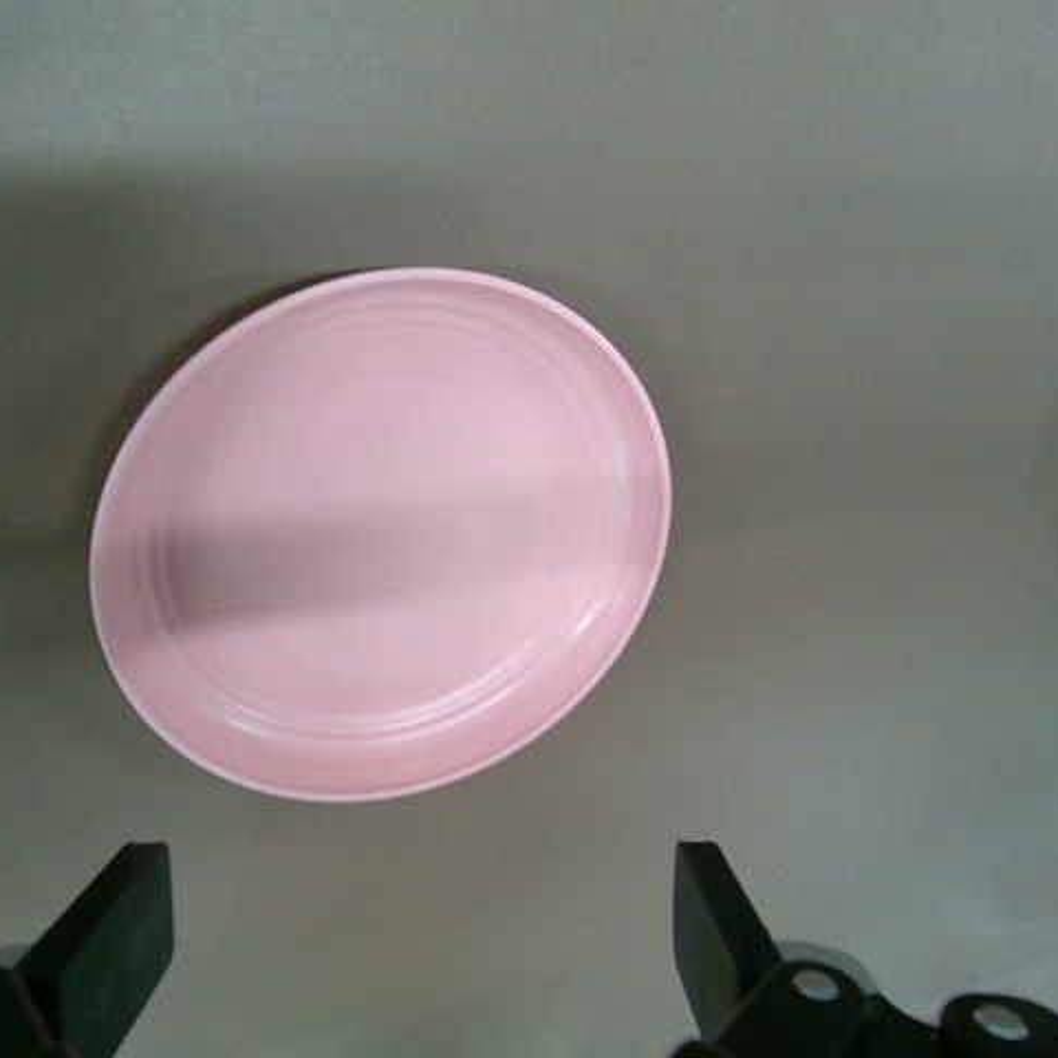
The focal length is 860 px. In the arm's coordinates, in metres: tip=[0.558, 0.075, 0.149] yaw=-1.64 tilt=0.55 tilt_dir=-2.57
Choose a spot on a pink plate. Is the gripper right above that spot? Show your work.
Pink plate: pixel (380, 530)
Going straight down, the gripper lands at: (292, 518)
Offset right in the picture ≈ 0.029 m
Offset up in the picture ≈ -0.010 m
Picture right, in the arm's axes = (cos(yaw), sin(yaw)) = (cos(-1.64), sin(-1.64)) = (-0.069, -0.998)
Picture up, in the arm's axes = (-sin(yaw), cos(yaw)) = (0.998, -0.069)
Move = offset right × picture right + offset up × picture up = 0.029 × (-0.069, -0.998) + (-0.010) × (0.998, -0.069) = (-0.012, -0.028) m
Target = tip + move = (0.558, 0.075) + (-0.012, -0.028) = (0.546, 0.047) m
Length of the move = √((-0.012)² + (-0.028)²) = 0.030 m
Lined up (within 0.02 m)? 0.030 ≥ 0.02, so no
